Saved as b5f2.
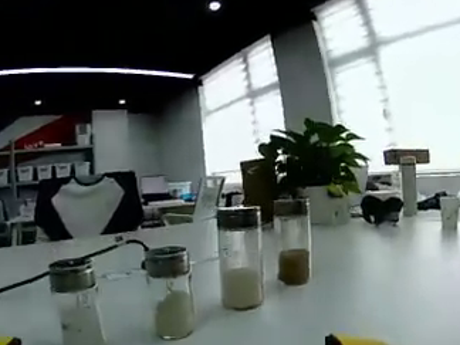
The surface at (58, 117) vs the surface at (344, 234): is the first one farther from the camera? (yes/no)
yes
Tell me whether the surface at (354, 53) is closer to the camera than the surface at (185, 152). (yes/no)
yes
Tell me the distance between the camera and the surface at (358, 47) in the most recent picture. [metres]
2.44
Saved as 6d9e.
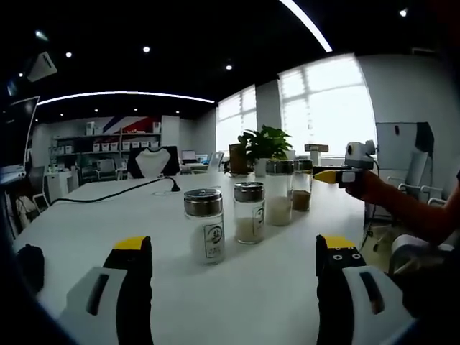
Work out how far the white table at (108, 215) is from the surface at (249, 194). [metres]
0.34
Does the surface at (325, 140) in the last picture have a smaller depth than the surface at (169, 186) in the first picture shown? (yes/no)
yes
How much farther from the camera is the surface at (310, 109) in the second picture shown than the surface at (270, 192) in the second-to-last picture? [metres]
1.05
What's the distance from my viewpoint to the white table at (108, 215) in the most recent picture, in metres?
0.26
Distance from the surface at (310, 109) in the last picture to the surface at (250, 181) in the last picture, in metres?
2.12
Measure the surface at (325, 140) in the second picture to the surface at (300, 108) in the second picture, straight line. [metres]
0.74
